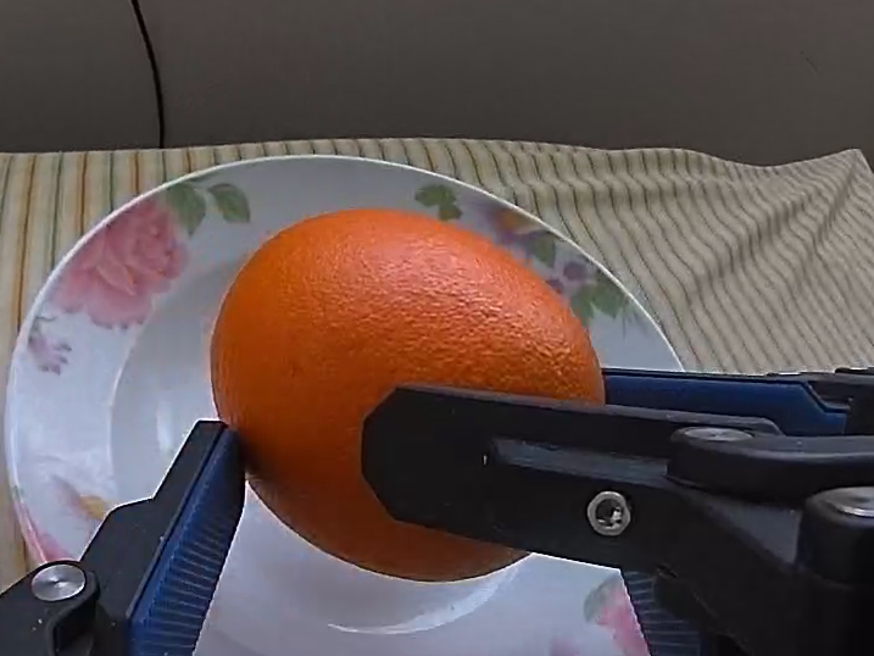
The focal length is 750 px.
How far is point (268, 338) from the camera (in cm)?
11.0
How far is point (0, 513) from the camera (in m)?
0.153
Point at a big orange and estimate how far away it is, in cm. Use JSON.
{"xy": [350, 306], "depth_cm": 11.1}
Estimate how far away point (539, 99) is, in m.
0.506
